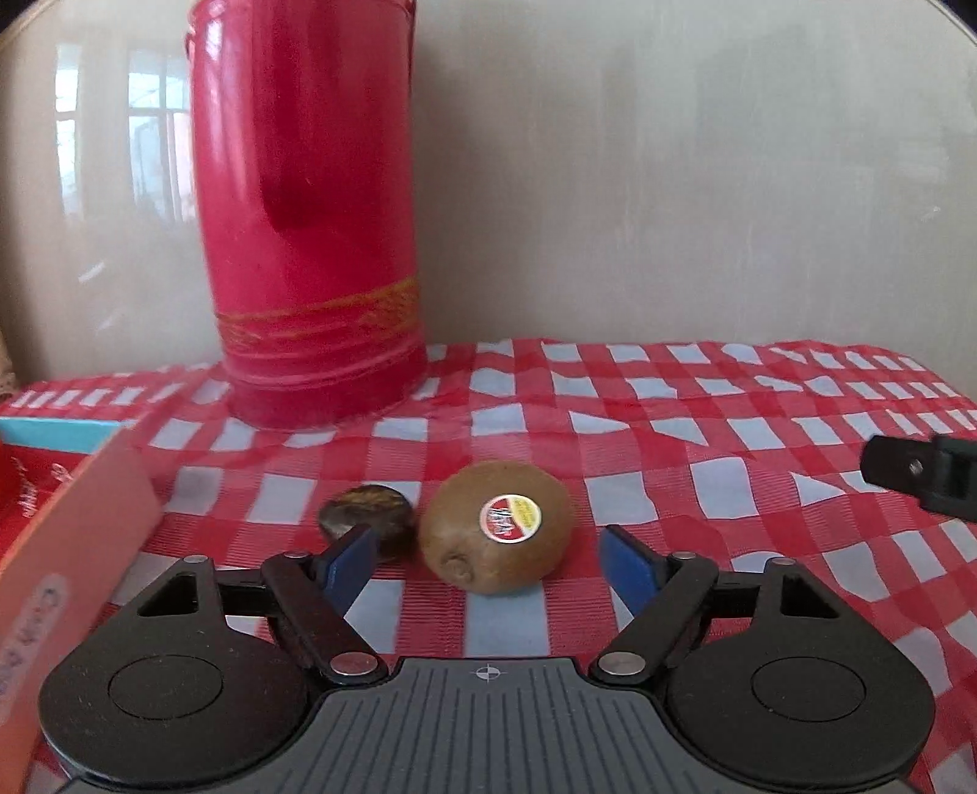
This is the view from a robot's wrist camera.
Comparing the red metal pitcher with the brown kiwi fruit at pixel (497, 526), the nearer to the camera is the brown kiwi fruit.
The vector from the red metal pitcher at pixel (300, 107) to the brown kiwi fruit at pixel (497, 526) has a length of 212 millimetres.
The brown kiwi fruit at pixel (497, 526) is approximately 51 millimetres in width.
